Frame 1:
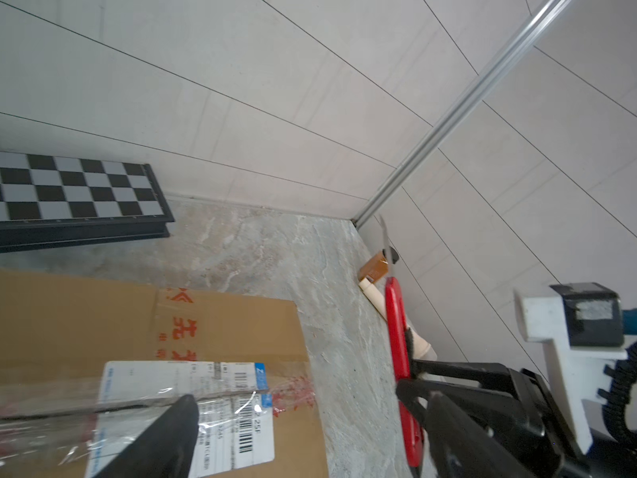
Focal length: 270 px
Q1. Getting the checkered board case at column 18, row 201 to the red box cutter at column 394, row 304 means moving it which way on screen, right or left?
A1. right

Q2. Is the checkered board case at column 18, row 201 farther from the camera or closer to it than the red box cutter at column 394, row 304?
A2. farther

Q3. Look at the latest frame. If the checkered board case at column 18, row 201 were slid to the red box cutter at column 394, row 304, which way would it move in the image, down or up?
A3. down

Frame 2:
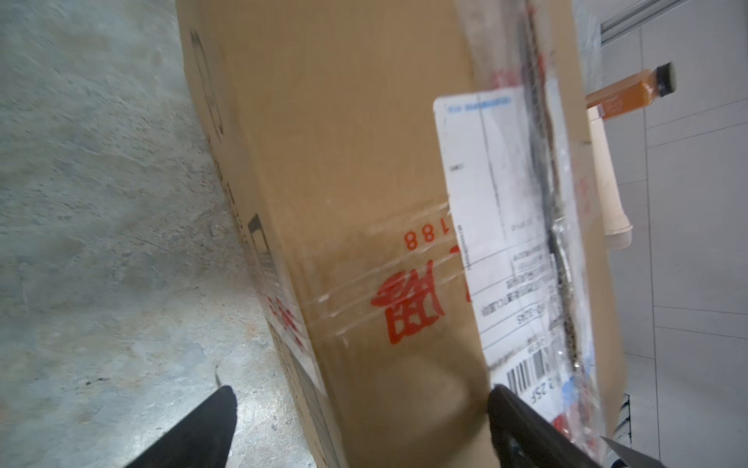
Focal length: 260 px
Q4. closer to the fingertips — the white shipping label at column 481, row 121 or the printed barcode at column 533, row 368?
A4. the printed barcode

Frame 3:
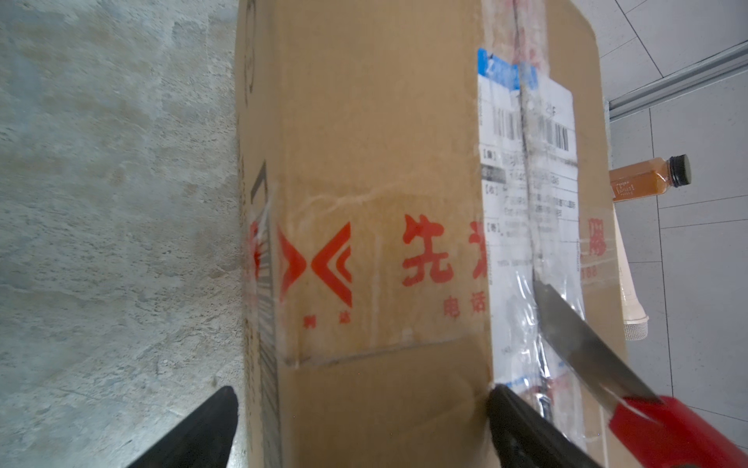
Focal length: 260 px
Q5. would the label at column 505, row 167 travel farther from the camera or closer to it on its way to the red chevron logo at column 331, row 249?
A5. closer

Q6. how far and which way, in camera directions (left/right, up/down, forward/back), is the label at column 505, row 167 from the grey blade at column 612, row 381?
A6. left: 0.034 meters, then up: 0.075 meters, then forward: 0.010 meters

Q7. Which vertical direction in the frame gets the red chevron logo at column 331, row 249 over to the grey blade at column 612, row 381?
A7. down

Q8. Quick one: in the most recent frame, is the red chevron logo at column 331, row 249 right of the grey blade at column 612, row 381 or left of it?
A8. left

